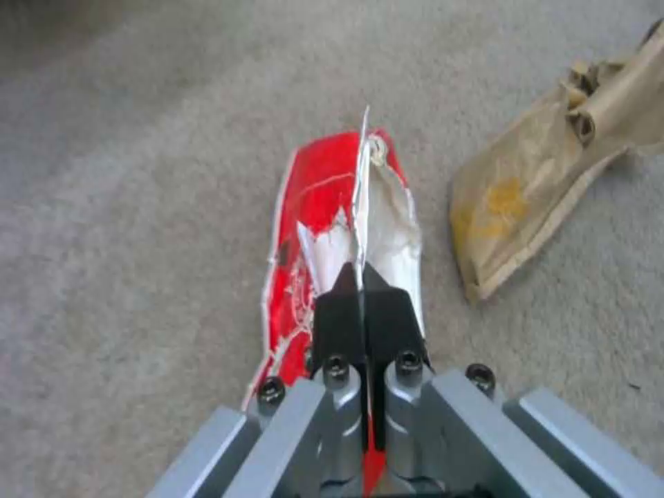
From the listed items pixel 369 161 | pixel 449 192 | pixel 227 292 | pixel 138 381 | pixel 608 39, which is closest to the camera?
pixel 369 161

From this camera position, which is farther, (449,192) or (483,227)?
(449,192)

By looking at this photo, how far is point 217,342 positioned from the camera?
186 millimetres

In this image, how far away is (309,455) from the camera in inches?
2.78

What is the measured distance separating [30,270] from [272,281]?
0.14 metres

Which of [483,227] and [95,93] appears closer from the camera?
[483,227]

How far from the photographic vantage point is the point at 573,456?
6.1 centimetres

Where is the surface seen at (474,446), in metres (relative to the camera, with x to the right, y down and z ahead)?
(0.027, 0.028, 0.063)

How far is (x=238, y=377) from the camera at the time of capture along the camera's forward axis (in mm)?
179

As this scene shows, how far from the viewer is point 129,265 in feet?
0.66

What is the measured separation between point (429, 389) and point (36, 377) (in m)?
0.20

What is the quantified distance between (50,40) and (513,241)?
0.37 m

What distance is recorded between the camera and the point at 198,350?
0.601 feet

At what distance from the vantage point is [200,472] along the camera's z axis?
6.2 centimetres

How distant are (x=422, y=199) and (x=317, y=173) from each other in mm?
86

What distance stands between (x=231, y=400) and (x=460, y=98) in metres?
0.25

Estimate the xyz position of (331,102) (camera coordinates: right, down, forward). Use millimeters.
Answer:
(0, -86, 273)

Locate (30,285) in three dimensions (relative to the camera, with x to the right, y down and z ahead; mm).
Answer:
(-172, 17, 193)

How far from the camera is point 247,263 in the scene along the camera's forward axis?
20.7 centimetres

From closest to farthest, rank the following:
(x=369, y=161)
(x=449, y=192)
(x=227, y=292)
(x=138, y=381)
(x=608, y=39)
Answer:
(x=369, y=161)
(x=138, y=381)
(x=227, y=292)
(x=449, y=192)
(x=608, y=39)

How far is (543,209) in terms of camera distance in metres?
0.19

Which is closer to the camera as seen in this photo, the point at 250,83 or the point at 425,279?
the point at 425,279

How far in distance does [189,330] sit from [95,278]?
0.06 m
